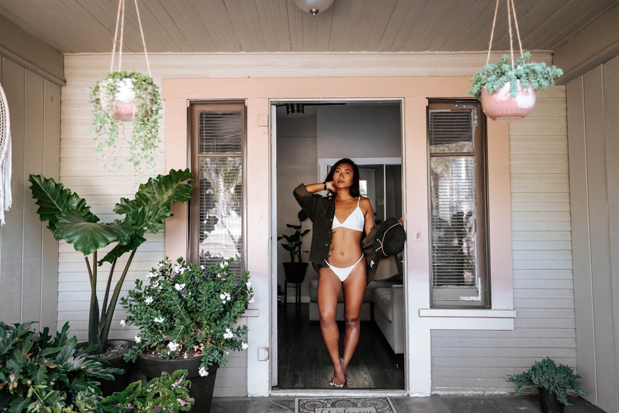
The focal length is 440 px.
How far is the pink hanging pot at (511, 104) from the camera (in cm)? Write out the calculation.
Edges: (480, 103), (536, 97)
True size ≈ 25.8 cm
Apparent size = √((536 − 480)² + (103 − 97)²) = 56 px
Depth = focal length × true size ÷ apparent size = 440 × 25.8 ÷ 56 = 202.7 cm
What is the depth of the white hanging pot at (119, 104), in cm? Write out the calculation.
Edges: (124, 78), (124, 121)
True size ≈ 22.2 cm
Apparent size = 121 − 78 = 43 px
Depth = focal length × true size ÷ apparent size = 440 × 22.2 ÷ 43 = 227.2 cm
